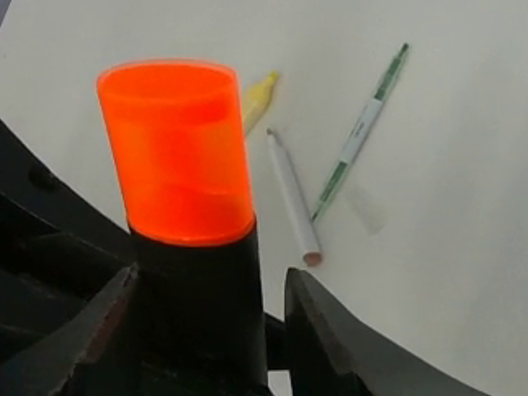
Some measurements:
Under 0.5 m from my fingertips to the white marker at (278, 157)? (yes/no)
yes
